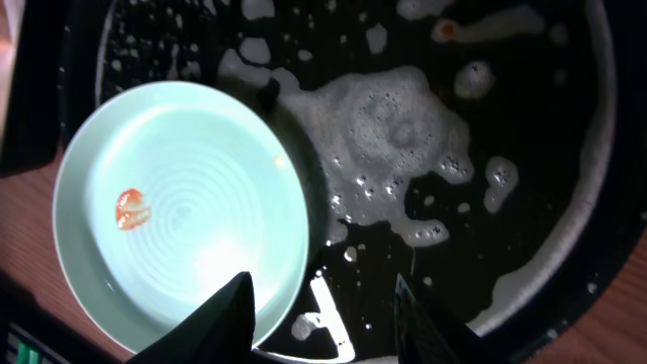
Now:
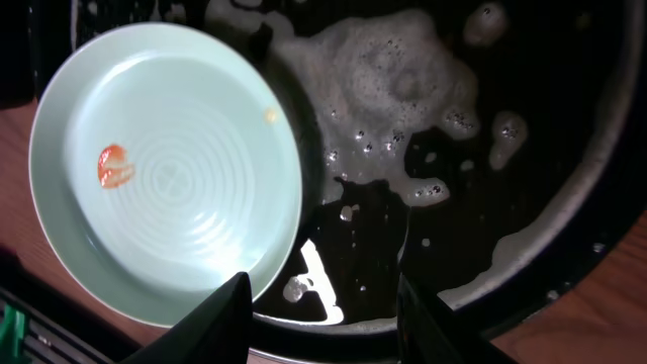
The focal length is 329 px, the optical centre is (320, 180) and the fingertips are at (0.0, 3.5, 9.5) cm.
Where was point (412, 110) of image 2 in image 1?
[410, 156]
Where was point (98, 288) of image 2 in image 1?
[113, 328]
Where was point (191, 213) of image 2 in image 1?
[203, 253]
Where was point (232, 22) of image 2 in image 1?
[242, 77]
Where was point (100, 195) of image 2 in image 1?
[118, 236]
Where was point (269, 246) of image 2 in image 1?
[278, 286]
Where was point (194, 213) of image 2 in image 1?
[206, 253]
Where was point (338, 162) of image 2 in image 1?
[342, 205]
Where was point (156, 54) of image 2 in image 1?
[170, 108]
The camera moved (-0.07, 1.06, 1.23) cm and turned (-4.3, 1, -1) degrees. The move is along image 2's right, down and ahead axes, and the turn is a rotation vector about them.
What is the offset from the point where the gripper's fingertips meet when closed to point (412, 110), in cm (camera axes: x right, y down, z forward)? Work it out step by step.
In image 1: (410, 156)
Lens distortion: small
Corrected for the turn = (410, 156) rotated by (4.3, -1, 1) degrees = (405, 133)
Disparity in y = 133 - 110 = 23 px
Pixels from centre = 133 - 180 = -47 px
Depth = (focal length · move down - pixels from centre · move ahead) / disparity = (329 · 1.06 - (-47) · 1.23) / 23 = (348.74 - (-57.81)) / 23 = 406.55 / 23 = 17.7 cm
Right of the camera = (x - centre x) · depth / focal length = (412 - 320) · 17.7 / 329 = 4.9 cm
Down from the camera = (y - centre y) · depth / focal length = (110 - 180) · 17.7 / 329 = -3.8 cm
Offset = (right, down, depth) - fingertips = (4.9, -3.8, 17.7) - (0.0, 3.5, 9.5) = (4.9, -7.3, 8.2) cm
Between the fingers? no
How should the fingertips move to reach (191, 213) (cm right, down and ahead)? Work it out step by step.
In image 1: (203, 253)
Lens distortion: small
Corrected for the turn = (203, 253) rotated by (4.3, -1, 1) degrees = (197, 226)
Disparity in y = 226 - 213 = 13 px
Pixels from centre = 226 - 180 = 46 px
Depth = (focal length · move down - pixels from centre · move ahead) / disparity = (329 · 1.06 - 46 · 1.23) / 13 = (348.74 - 56.58) / 13 = 292.16 / 13 = 22.5 cm
Right of the camera = (x - centre x) · depth / focal length = (191 - 320) · 22.5 / 329 = -8.8 cm
Down from the camera = (y - centre y) · depth / focal length = (213 - 180) · 22.5 / 329 = 2.3 cm
Offset = (right, down, depth) - fingertips = (-8.8, 2.3, 22.5) - (0.0, 3.5, 9.5) = (-8.8, -1.2, 13.0) cm
Between the fingers? no
